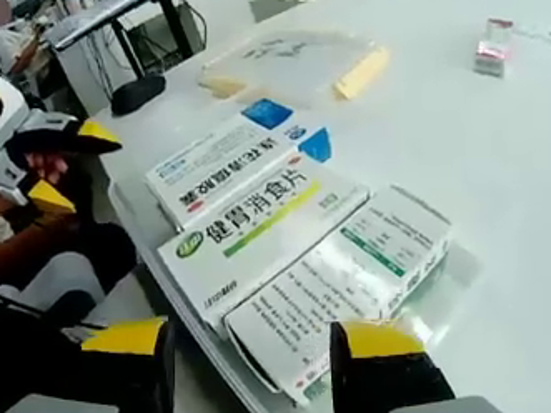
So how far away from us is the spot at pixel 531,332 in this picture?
6 inches
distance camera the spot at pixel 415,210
7 inches
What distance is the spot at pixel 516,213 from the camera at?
9 inches
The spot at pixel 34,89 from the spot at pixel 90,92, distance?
22 inches
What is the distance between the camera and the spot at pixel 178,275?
7 inches
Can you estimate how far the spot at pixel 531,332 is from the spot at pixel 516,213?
4 inches
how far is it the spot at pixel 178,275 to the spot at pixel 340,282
3 inches
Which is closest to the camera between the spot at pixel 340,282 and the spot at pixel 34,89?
the spot at pixel 340,282
